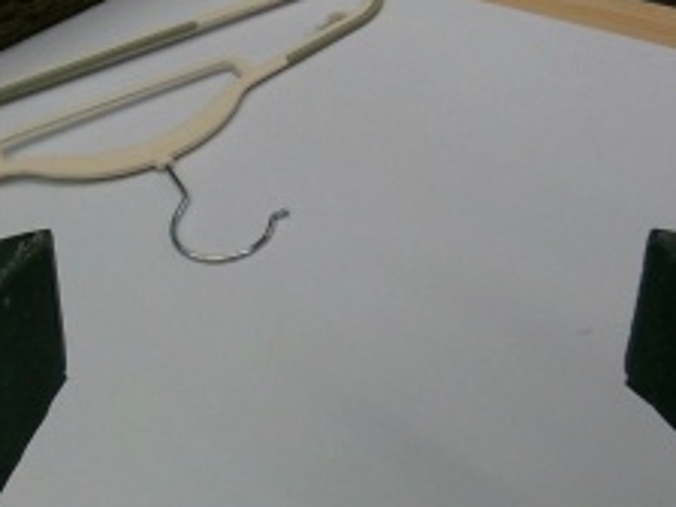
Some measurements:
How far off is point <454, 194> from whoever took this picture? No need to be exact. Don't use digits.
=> Thirty centimetres.
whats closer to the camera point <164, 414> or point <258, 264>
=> Point <164, 414>.
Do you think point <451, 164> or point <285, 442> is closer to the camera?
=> Point <285, 442>.
